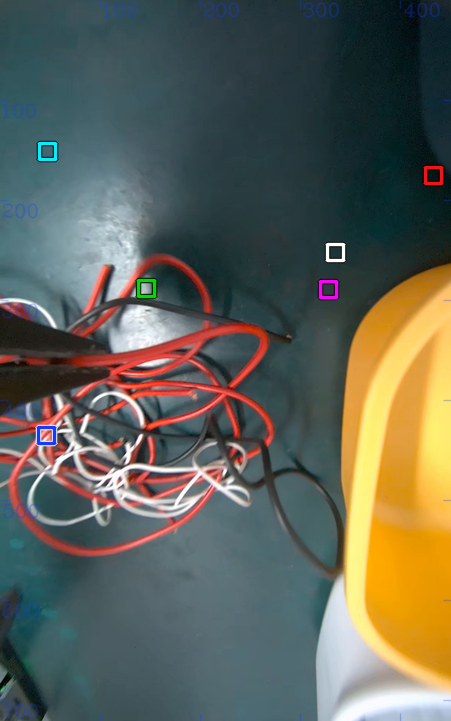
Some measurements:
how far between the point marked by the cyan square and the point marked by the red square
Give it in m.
0.160 m.
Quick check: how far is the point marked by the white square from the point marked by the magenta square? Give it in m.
0.016 m.
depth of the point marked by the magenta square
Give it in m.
0.120 m.
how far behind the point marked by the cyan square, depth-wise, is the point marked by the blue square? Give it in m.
0.033 m.
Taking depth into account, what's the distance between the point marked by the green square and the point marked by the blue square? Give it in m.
0.106 m.
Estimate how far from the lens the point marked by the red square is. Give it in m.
0.102 m.
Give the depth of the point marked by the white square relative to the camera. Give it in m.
0.115 m.
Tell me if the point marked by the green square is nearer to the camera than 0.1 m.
Nope.
